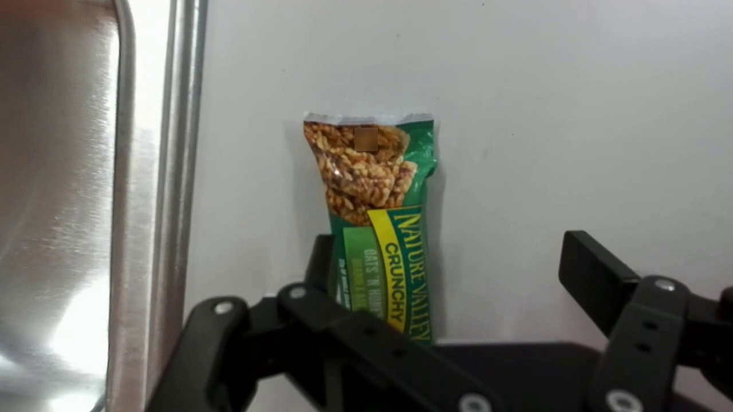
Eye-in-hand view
Need the farther of the spot at pixel (x=450, y=227) and the green candy bar at (x=378, y=224) from the camera. Answer: spot at pixel (x=450, y=227)
Between the green candy bar at (x=378, y=224) and the spot at pixel (x=48, y=140), what's the distance in inches? Answer: 6.1
Judging from the image, how far is the spot at pixel (x=37, y=273) from the spot at pixel (x=201, y=156) in inches? Answer: 4.1
Based on this photo, what's the distance between the spot at pixel (x=450, y=227) and the spot at pixel (x=498, y=71) in inches? Answer: 2.9
How far from the camera would you say the spot at pixel (x=201, y=156) is in inches? Answer: 7.6
Camera-to-spot at pixel (x=7, y=353) range in inches? Answer: 8.7
Distance, the spot at pixel (x=649, y=150) to the spot at pixel (x=7, y=353) in inches? Answer: 13.3
